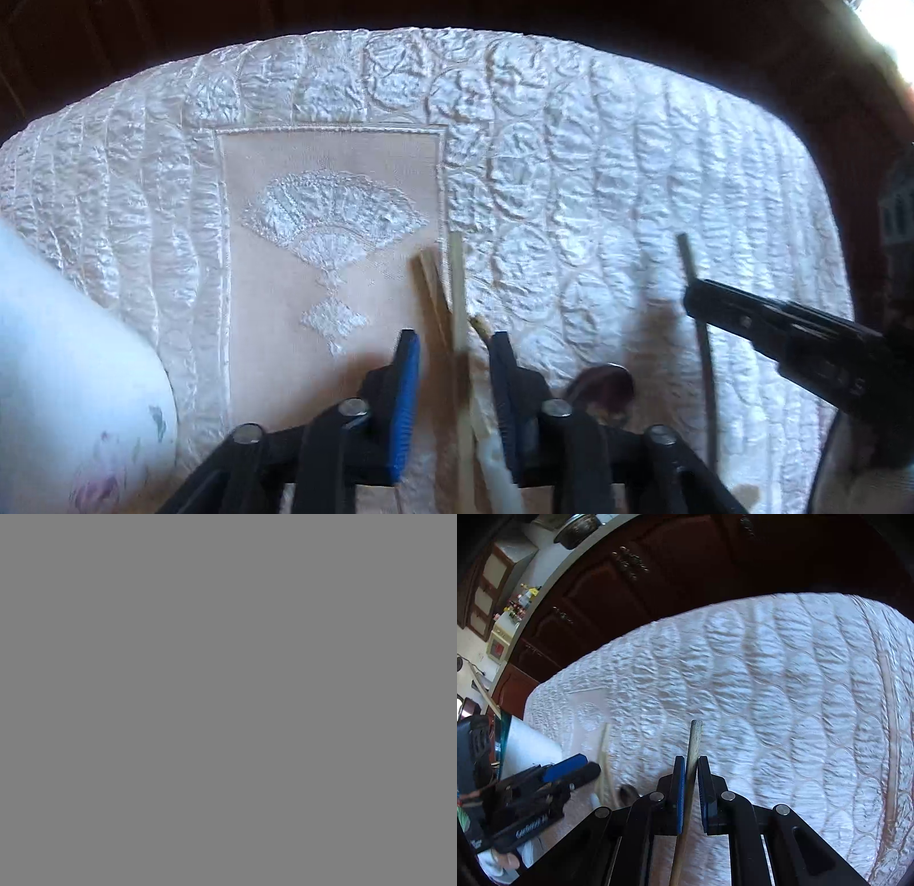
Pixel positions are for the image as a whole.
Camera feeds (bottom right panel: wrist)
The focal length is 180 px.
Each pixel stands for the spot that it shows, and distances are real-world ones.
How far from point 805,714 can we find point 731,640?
0.263ft

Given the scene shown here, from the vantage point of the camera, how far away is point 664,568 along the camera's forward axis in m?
0.46

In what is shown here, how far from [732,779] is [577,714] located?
0.24 m

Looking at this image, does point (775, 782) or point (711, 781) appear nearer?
point (711, 781)

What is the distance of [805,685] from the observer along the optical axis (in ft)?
0.35

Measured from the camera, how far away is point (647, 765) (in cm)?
16.2

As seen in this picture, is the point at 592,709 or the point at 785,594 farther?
the point at 592,709

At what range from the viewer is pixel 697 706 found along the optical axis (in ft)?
0.49

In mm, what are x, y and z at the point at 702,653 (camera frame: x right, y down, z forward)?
(13, -53, 139)

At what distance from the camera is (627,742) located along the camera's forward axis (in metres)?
0.18

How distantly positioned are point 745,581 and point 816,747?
66.1 centimetres

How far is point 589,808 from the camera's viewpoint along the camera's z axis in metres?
0.18

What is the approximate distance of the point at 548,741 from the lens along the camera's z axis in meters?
0.23

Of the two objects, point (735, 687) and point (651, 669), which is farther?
point (651, 669)

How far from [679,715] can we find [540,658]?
3.946 ft

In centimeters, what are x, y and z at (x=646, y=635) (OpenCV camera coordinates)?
(-4.0, -8.2, 15.9)

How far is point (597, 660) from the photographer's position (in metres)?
0.19
